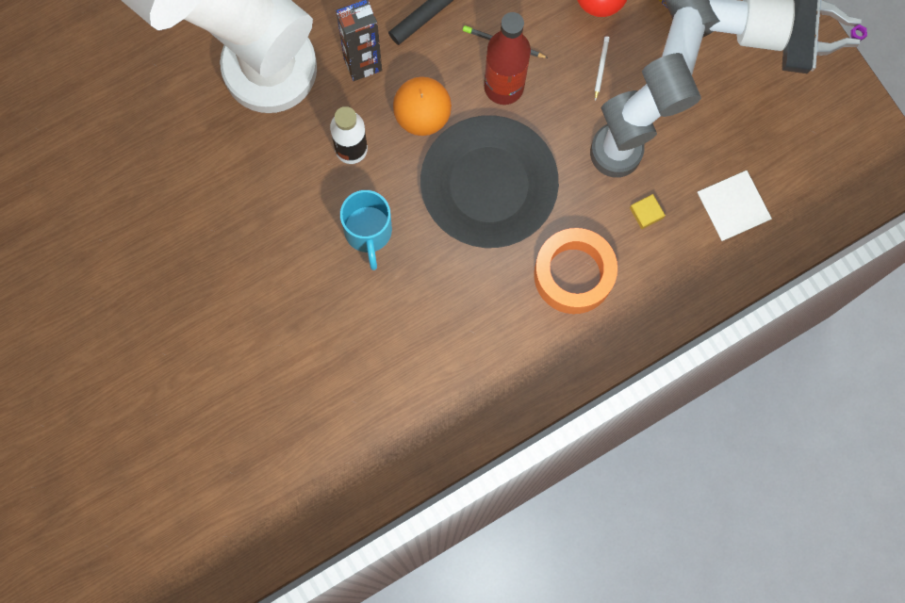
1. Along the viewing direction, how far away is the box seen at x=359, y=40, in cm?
195 cm
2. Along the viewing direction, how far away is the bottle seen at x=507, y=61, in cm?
193 cm
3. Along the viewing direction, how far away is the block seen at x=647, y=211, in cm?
203 cm
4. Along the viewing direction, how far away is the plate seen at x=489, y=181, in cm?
205 cm
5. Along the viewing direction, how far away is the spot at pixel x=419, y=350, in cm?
200 cm
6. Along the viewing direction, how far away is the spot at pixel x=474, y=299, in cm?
202 cm
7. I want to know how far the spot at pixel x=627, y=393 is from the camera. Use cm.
162 cm
